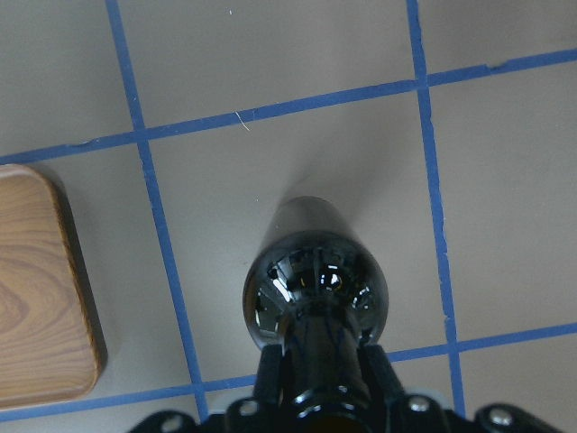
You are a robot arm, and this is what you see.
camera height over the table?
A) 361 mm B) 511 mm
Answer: A) 361 mm
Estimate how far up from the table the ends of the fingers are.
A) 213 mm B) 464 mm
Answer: A) 213 mm
